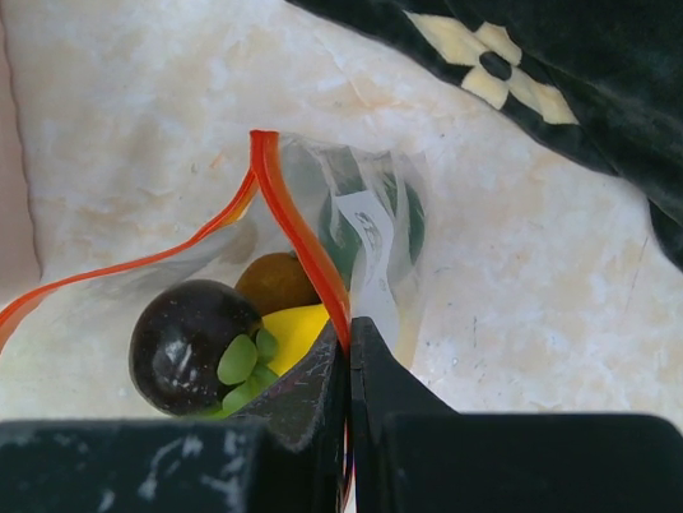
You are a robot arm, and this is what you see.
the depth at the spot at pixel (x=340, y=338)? The camera is 12.0 centimetres from the spot at pixel (x=340, y=338).
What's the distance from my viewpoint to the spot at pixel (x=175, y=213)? Somewhere near 38.7 centimetres.
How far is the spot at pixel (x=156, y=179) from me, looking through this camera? Somewhere near 38.7 centimetres.
